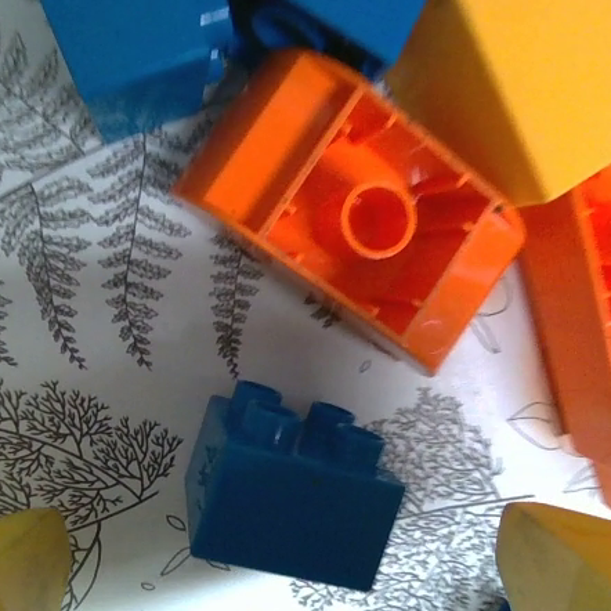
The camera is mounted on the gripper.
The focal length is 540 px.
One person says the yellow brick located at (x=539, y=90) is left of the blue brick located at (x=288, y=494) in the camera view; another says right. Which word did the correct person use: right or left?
right

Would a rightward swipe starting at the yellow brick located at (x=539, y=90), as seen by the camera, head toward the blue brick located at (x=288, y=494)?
no

